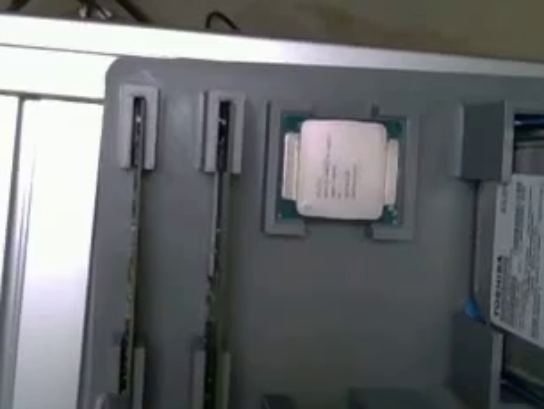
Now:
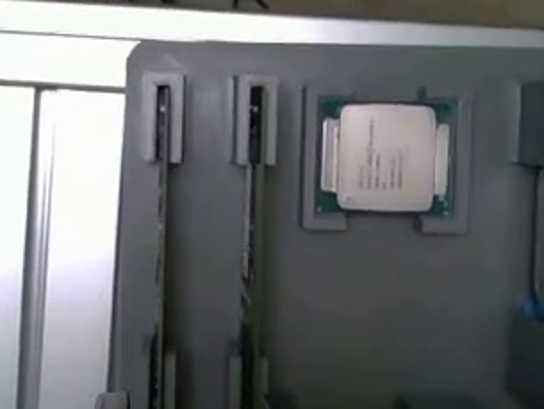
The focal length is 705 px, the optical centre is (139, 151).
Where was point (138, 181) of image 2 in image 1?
[113, 185]
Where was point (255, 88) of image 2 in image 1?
[224, 102]
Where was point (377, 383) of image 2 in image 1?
[330, 378]
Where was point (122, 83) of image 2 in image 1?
[101, 94]
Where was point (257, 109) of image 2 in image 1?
[225, 122]
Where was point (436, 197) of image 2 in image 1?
[386, 207]
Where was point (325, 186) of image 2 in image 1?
[286, 194]
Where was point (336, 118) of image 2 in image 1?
[297, 132]
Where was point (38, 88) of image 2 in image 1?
[21, 97]
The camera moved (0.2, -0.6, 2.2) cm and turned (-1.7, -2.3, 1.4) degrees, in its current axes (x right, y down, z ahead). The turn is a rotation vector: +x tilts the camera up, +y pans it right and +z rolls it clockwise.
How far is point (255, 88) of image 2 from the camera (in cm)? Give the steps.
Match in image 1: (224, 102)
Lens distortion: small
Without the rotation = (224, 102) rotated by (1.7, 2.3, -1.4) degrees = (252, 78)
Disparity in y = 78 − 88 = -10 px
Pixels from centre = 78 − 151 = -73 px
Depth = (focal length × move down − pixels from centre × move ahead) ÷ disparity = (705 × (-0.6) − (-73) × 2.2) ÷ (-10) = (-423 − (-160.6)) ÷ (-10) = -262.4 ÷ (-10) = 26.2 cm
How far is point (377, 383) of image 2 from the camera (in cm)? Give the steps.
Match in image 1: (330, 378)
Lens distortion: small
Without the rotation = (330, 378) rotated by (1.7, 2.3, -1.4) degrees = (364, 353)
Disparity in y = 353 − 383 = -30 px
Pixels from centre = 353 − 151 = 202 px
Depth = (focal length × move down − pixels from centre × move ahead) ÷ disparity = (705 × (-0.6) − 202 × 2.2) ÷ (-30) = (-423 − 444.4) ÷ (-30) = -867.4 ÷ (-30) = 28.9 cm
